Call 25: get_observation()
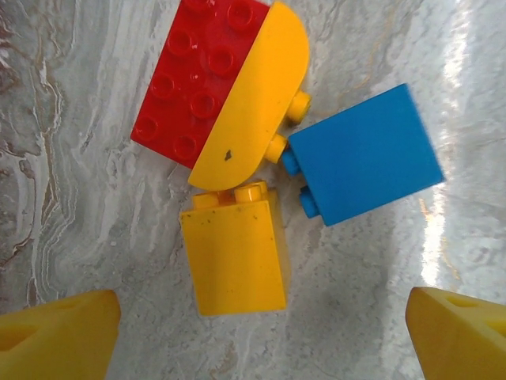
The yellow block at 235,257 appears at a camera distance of 10.5 cm.
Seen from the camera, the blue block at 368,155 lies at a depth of 9.4 cm.
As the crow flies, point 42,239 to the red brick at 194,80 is 11.5 cm.
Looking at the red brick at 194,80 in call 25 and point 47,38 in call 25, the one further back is point 47,38 in call 25.
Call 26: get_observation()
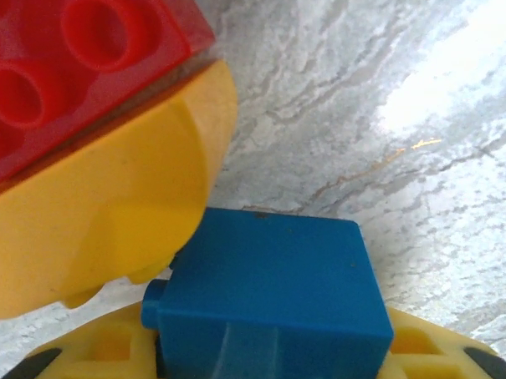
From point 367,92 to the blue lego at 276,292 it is 4.2 cm.
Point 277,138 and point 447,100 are 3.4 cm apart.
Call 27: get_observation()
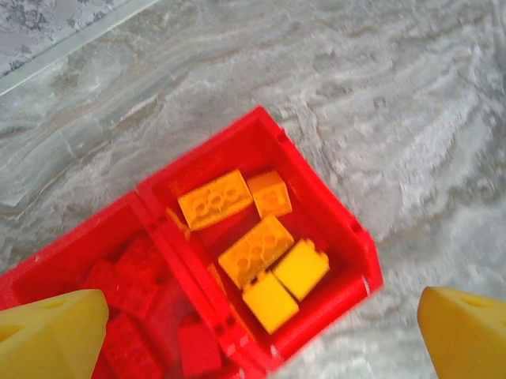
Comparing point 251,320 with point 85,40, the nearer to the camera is point 251,320.
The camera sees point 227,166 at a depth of 29.5 cm.
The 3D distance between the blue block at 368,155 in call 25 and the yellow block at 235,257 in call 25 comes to 5.4 cm.
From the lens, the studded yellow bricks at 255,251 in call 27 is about 27.8 cm away.
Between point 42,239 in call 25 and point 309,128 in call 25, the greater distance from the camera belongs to point 42,239 in call 25.
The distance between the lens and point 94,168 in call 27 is 32.5 cm.
